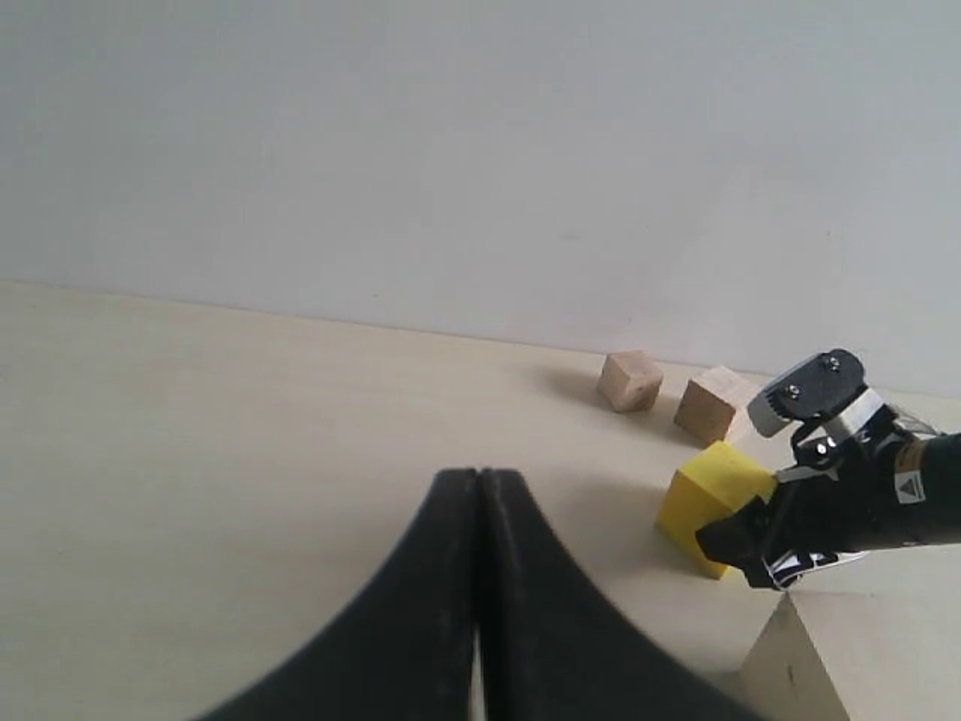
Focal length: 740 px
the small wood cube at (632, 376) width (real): 56 mm.
